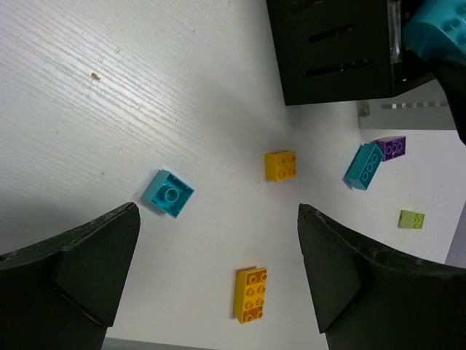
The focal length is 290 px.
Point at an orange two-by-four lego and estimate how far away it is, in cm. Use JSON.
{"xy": [250, 294], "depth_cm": 33.0}
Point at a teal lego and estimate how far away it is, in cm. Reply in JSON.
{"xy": [167, 194], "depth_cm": 26.3}
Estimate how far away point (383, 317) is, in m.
0.068
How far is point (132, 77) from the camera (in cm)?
24.5
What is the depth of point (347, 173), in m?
0.430
